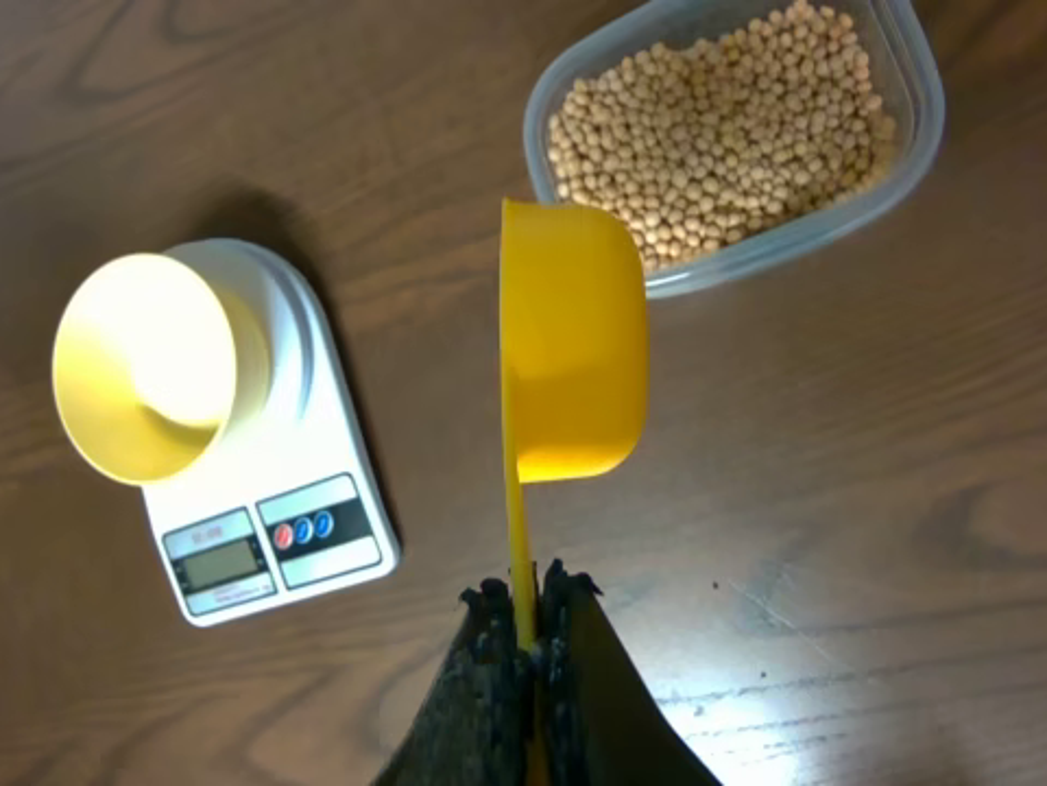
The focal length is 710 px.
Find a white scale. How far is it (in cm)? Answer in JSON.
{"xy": [269, 520], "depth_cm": 41.3}
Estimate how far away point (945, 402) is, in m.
0.328
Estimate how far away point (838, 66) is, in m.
0.302
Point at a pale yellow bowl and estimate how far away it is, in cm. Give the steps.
Pixel: (158, 346)
Opposite edges: (85, 282), (214, 444)
Size in pixels = sqrt((214 - 85)**2 + (444 - 282)**2) = 207 px
True size ~ 10.8 cm
Depth = focal length * true size / size in pixels = 710 * 10.8 / 207 = 37.0 cm
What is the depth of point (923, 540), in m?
0.330
